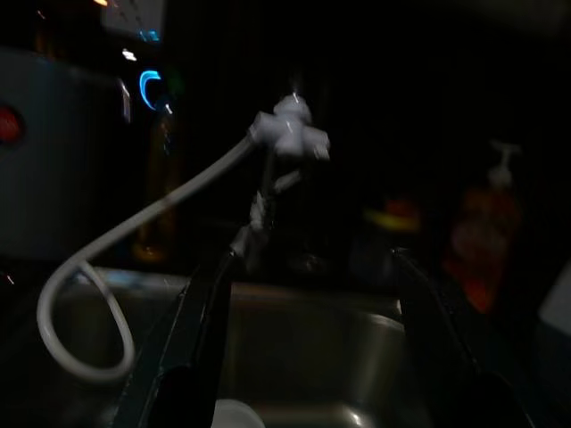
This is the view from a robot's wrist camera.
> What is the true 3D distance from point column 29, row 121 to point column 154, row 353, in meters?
0.432 m
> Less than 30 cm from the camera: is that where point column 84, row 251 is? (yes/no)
no
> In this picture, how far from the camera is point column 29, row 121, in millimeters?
394 mm
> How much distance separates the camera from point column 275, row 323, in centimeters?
51.4 cm
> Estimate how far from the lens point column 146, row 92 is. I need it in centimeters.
53.0 cm
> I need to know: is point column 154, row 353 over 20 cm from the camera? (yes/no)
no
